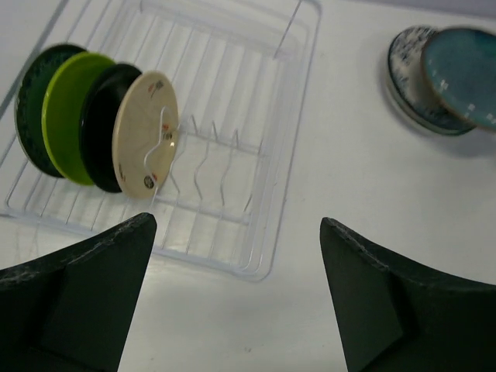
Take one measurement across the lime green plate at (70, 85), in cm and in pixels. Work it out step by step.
Physical size ≈ 12.9 cm
Opposite edges: (62, 174), (84, 52)
Size in pixels = √((84 − 62)² + (174 − 52)²) = 124 px
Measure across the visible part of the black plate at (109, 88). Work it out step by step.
Physical size ≈ 12.9 cm
Opposite edges: (95, 184), (116, 64)
Size in pixels = √((116 − 95)² + (184 − 64)²) = 122 px
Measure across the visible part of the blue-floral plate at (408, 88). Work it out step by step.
Physical size ≈ 20.1 cm
Opposite edges: (402, 32), (442, 134)
Size in pixels = √((442 − 402)² + (134 − 32)²) = 110 px
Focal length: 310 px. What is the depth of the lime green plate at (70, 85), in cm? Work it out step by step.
Distance from the camera = focal length × physical size / size in pixels = 310 × 12.9 / 124 = 32.2 cm
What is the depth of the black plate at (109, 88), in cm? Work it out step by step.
Distance from the camera = focal length × physical size / size in pixels = 310 × 12.9 / 122 = 32.8 cm
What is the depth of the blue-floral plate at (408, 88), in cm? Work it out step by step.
Distance from the camera = focal length × physical size / size in pixels = 310 × 20.1 / 110 = 56.6 cm
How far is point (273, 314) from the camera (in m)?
0.409
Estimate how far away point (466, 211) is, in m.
0.529
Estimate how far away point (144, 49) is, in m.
0.473
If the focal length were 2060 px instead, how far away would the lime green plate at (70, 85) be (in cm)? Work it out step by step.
Distance from the camera = focal length × physical size / size in pixels = 2060 × 12.9 / 124 = 214.3 cm
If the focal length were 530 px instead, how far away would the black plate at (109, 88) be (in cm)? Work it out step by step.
Distance from the camera = focal length × physical size / size in pixels = 530 × 12.9 / 122 = 56.0 cm
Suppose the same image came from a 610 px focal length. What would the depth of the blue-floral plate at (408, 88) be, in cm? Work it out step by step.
Distance from the camera = focal length × physical size / size in pixels = 610 × 20.1 / 110 = 111.5 cm
